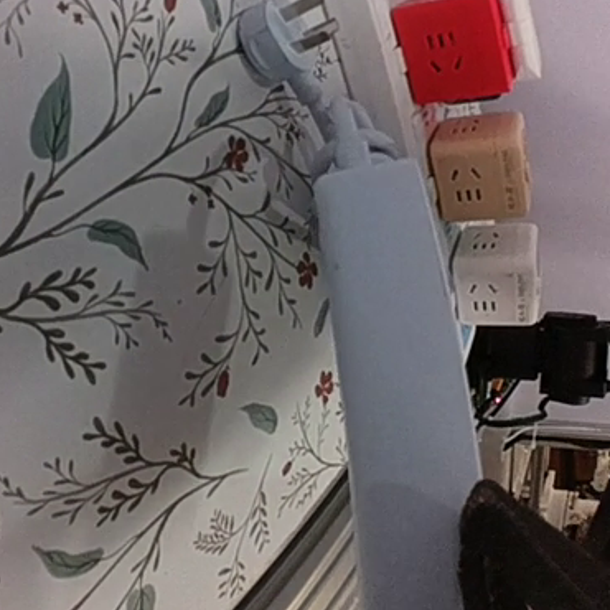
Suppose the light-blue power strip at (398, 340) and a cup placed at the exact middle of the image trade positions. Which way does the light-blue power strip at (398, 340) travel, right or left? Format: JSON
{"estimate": "left"}
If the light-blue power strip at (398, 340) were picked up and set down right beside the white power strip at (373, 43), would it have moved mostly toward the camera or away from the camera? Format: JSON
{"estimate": "away from the camera"}
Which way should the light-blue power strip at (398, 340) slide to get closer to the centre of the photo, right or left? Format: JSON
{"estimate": "left"}
